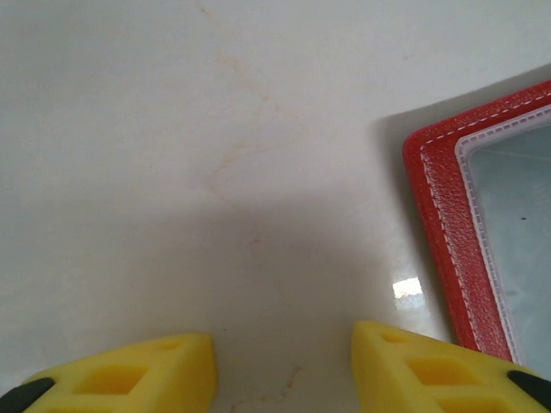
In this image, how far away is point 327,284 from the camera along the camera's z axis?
0.09 m

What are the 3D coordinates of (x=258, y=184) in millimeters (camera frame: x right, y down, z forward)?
(-4, -5, 81)

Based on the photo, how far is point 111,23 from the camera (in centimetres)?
7.4

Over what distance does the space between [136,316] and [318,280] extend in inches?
1.73

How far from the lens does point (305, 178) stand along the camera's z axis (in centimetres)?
8.2

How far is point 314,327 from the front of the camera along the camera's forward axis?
0.09 metres

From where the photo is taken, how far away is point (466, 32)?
8.0cm

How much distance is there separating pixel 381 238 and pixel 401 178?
15mm

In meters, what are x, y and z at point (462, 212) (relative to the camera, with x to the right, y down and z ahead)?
(0.044, 0.001, 0.083)

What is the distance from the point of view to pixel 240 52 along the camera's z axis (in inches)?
3.04

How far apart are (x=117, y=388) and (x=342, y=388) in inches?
2.08

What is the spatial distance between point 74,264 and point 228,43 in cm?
6.0

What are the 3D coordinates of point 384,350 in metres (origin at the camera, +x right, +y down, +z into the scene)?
(0.022, 0.029, 0.072)

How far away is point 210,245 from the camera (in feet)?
0.27

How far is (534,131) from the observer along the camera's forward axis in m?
0.08

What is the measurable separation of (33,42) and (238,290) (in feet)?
0.23

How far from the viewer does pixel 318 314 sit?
0.09m
